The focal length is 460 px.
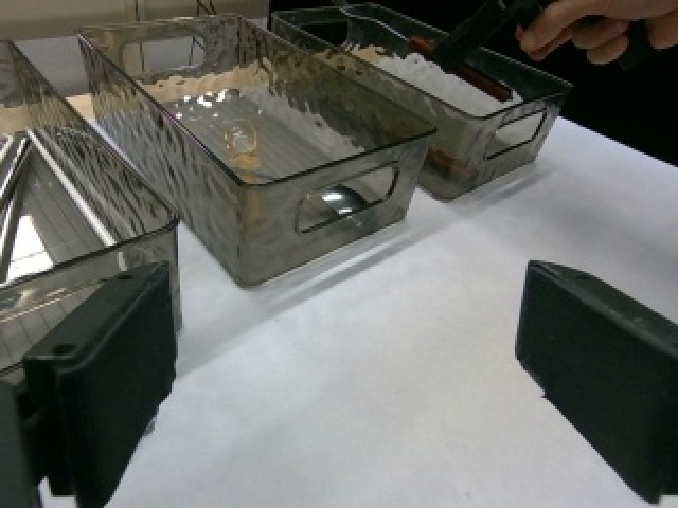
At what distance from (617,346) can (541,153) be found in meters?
0.458

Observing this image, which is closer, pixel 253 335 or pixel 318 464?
pixel 318 464

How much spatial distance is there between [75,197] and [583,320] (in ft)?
1.055

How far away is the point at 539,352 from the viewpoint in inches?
3.63

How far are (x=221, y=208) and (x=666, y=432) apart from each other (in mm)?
228

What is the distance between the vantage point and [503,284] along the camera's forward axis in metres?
0.321

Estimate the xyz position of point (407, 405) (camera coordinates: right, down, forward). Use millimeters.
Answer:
(35, 78, 237)

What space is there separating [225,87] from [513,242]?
323 mm

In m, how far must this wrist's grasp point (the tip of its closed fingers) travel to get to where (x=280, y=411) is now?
0.134

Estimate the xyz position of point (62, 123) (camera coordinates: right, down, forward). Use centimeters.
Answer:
(-18.1, -8.5, 28.7)

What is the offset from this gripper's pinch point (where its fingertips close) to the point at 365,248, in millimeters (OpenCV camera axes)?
(15, -10, 212)

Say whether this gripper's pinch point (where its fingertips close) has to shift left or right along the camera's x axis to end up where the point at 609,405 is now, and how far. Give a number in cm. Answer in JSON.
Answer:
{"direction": "right", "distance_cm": 4.0}

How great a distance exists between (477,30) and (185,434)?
1.118 feet

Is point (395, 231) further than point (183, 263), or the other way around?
point (395, 231)

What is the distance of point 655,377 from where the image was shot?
68mm

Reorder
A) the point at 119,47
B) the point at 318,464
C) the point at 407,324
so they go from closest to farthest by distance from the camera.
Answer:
the point at 318,464
the point at 407,324
the point at 119,47

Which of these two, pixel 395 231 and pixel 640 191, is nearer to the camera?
pixel 395 231

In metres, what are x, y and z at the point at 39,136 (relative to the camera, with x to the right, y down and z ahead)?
(-0.238, -0.093, 0.347)

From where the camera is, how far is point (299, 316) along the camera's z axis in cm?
27.0

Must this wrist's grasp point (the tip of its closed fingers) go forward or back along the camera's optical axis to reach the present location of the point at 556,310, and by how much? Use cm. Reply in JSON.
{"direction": "back", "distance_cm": 2.6}

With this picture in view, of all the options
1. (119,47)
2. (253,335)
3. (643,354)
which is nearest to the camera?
(643,354)

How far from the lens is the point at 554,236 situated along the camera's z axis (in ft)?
1.229

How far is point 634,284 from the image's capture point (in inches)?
13.57

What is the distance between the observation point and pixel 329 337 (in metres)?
0.261

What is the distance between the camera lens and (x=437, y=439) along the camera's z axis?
0.226 meters

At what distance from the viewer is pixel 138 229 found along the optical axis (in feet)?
0.798

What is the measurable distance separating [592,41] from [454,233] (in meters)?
0.167
